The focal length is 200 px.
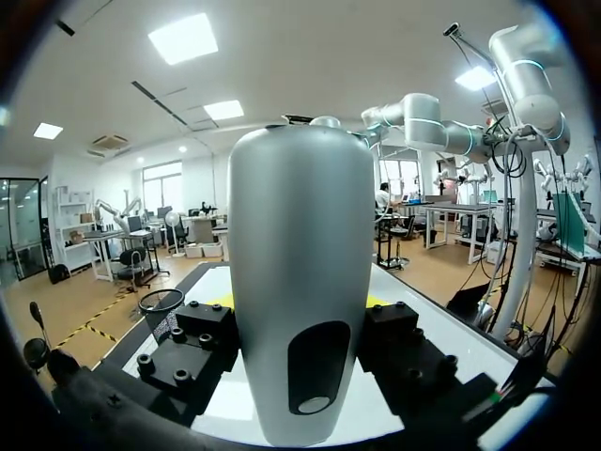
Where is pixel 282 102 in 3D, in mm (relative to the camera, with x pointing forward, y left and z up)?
(2923, 293, 1959)

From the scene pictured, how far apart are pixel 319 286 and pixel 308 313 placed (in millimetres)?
11

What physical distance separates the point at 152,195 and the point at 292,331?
666.3 cm

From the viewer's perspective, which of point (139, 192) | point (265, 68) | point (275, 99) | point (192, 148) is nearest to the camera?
point (265, 68)

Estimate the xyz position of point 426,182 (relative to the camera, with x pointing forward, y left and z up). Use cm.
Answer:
(464.3, -353.5, 101.9)

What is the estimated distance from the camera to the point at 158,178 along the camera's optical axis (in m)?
4.85

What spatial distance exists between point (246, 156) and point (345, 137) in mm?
35

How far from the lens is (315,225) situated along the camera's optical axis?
2.40 inches

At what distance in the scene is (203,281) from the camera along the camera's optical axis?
561 millimetres

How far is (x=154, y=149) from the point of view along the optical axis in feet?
11.89

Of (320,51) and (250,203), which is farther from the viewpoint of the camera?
(320,51)

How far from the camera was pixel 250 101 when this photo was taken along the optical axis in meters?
2.75

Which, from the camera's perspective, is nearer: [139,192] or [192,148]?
[192,148]

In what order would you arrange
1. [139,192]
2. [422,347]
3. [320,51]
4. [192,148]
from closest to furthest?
[422,347], [320,51], [192,148], [139,192]

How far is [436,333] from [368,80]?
302.2 centimetres

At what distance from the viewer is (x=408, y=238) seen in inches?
148.17

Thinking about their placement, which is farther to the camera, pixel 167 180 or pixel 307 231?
pixel 167 180

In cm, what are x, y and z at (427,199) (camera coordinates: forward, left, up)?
(428.5, -326.1, 50.2)

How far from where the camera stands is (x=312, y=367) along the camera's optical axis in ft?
0.20

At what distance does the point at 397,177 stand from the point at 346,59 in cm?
368.0

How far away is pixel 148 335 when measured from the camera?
25.7 cm

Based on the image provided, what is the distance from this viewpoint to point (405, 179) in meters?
4.69

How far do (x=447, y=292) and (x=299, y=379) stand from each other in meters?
2.17
